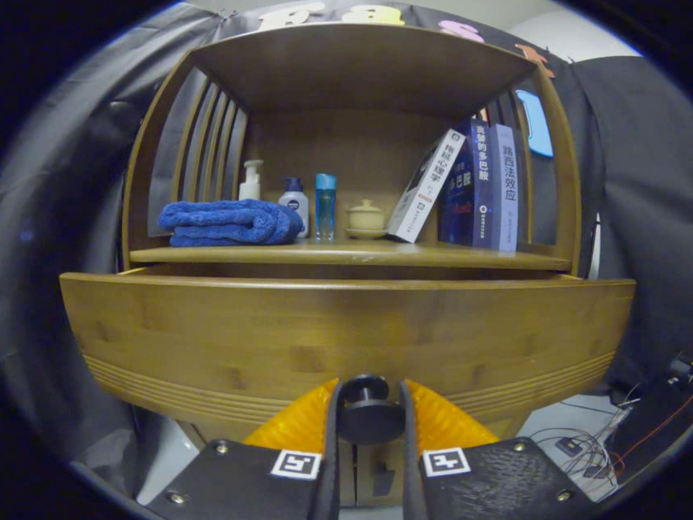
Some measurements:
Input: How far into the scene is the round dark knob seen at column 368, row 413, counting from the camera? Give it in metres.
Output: 0.101 m.
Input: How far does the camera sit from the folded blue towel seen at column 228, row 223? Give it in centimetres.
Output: 28.7 cm.
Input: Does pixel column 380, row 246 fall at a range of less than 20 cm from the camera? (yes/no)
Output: No.
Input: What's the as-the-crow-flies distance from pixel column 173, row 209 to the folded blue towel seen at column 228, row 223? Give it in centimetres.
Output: 9.1 cm.
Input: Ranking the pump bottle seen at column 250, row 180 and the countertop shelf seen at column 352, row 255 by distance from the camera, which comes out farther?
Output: The pump bottle.
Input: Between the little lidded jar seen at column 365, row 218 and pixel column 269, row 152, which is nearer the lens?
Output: The little lidded jar seen at column 365, row 218.
